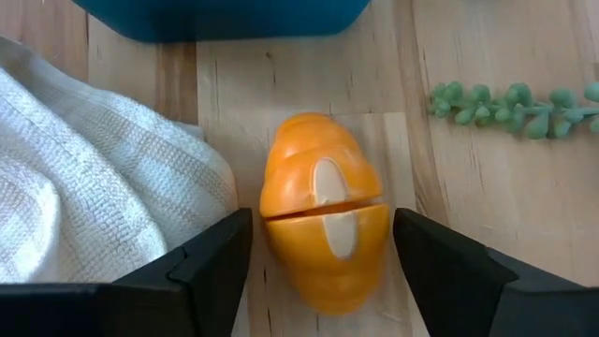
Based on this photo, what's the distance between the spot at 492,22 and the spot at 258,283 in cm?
15.7
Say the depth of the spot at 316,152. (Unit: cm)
9.9
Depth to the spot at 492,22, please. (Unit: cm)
14.1
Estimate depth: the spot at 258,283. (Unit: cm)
11.7
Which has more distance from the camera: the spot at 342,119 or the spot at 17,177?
spot at 342,119
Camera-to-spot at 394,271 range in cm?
12.3
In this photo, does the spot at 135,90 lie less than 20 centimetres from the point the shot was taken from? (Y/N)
Y
